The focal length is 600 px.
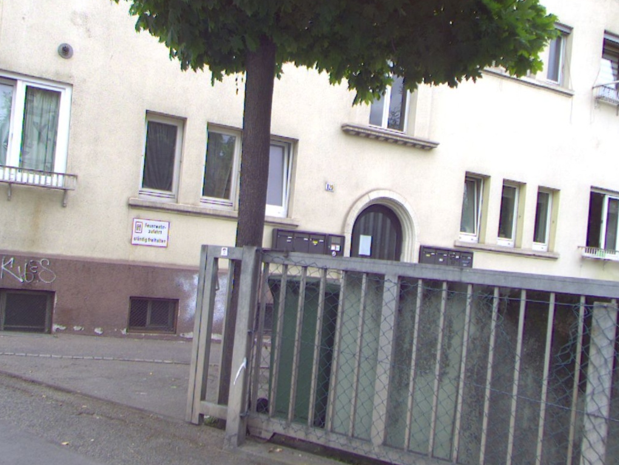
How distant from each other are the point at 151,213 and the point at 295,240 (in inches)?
82.6

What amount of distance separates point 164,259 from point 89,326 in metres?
1.28

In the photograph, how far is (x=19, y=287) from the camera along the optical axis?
7.10 m

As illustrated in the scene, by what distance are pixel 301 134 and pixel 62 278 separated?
12.7 feet

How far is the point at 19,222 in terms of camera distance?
23.6 feet

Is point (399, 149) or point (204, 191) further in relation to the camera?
point (399, 149)

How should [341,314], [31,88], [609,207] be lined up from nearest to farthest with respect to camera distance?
[341,314], [31,88], [609,207]

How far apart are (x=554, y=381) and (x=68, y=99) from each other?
21.6 ft

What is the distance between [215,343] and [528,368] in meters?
5.64

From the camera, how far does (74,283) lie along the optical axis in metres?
7.38

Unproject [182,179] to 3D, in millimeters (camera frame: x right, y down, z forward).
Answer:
(-1738, -693, 8140)

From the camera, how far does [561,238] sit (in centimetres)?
1144

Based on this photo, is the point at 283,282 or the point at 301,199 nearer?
the point at 283,282

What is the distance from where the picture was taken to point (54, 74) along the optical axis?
7.40m

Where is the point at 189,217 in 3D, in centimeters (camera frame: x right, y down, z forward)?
(-166, -20, 819)

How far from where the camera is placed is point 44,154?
747cm

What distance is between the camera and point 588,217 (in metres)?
11.7

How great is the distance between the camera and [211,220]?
8.33 m

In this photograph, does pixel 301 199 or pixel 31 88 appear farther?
pixel 301 199

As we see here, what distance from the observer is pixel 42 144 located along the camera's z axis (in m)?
7.45

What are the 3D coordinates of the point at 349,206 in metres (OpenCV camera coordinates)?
(0.62, -0.38, 9.34)

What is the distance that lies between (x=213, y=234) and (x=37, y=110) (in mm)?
2704

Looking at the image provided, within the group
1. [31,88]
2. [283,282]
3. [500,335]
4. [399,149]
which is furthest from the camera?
[399,149]
